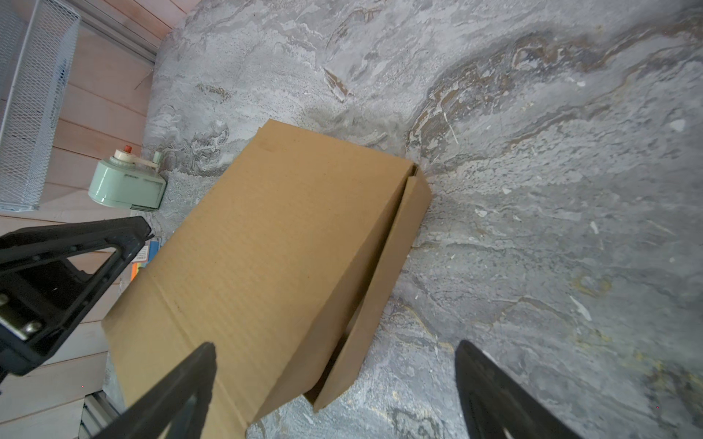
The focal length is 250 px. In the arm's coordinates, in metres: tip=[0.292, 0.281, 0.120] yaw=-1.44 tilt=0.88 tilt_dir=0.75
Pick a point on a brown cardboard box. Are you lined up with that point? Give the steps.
Brown cardboard box: at (284, 256)
Going straight down, the gripper lands at: (414, 315)
Offset right in the image ≈ -0.049 m
Offset up in the image ≈ 0.038 m
Image right, in the arm's axes = (cos(yaw), sin(yaw)) = (cos(-1.44), sin(-1.44)) = (0.130, -0.991)
Image up, in the arm's axes = (-sin(yaw), cos(yaw)) = (0.991, 0.130)
Move = offset right * image right + offset up * image up = -0.049 * (0.130, -0.991) + 0.038 * (0.991, 0.130) = (0.031, 0.053) m
Target = tip + move = (0.292, 0.281) + (0.031, 0.053) = (0.323, 0.334) m
Distance to move = sqrt(0.031^2 + 0.053^2) = 0.061 m
Lined up (within 0.02 m)? 0.061 >= 0.02, so no
